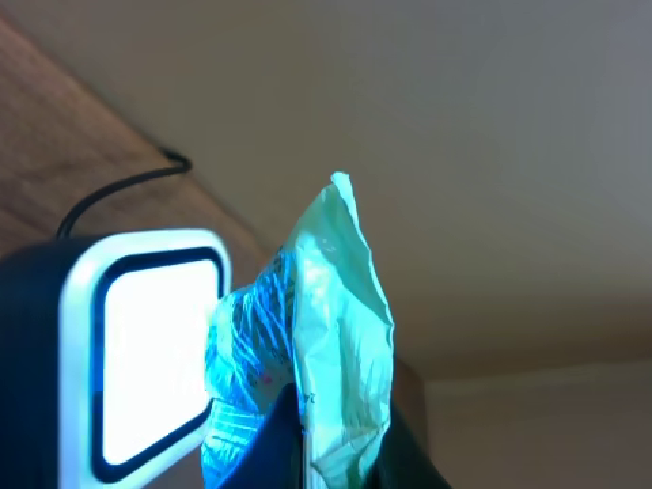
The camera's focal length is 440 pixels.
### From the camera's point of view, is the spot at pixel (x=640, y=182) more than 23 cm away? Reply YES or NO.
YES

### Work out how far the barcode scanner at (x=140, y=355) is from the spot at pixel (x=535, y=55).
24.4 cm

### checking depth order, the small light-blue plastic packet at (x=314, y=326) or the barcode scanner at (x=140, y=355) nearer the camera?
the small light-blue plastic packet

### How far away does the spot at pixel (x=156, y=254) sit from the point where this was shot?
18.2 cm

